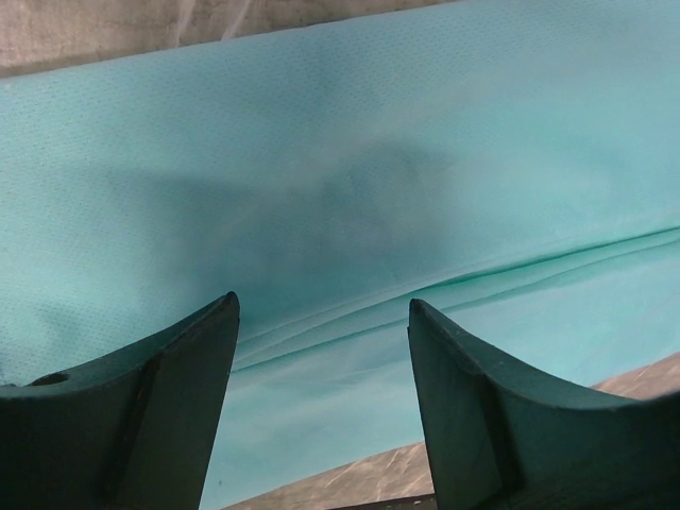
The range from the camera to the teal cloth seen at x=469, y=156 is 0.160 metres.
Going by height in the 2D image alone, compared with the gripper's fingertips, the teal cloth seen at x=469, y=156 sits higher.
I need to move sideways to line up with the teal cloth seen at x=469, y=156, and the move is 0.056 metres to the right.
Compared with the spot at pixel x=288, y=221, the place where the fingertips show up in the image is lower.
